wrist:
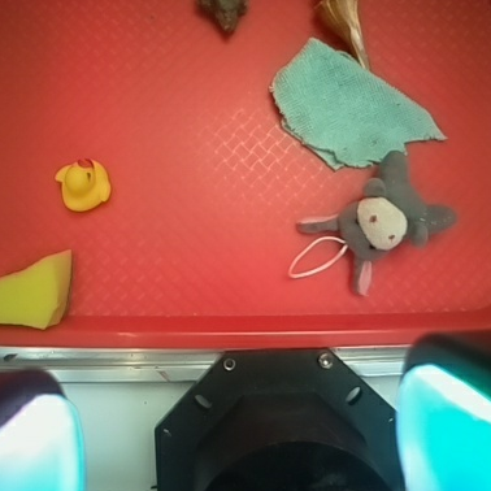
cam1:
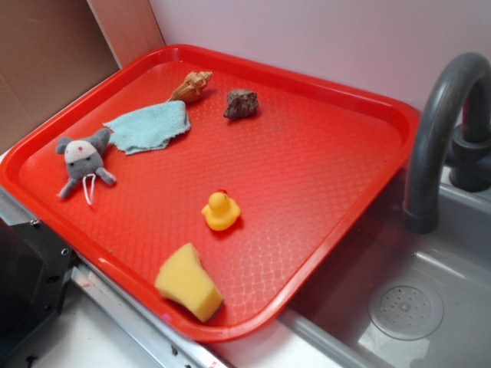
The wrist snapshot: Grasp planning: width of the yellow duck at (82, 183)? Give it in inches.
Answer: about 1.3 in
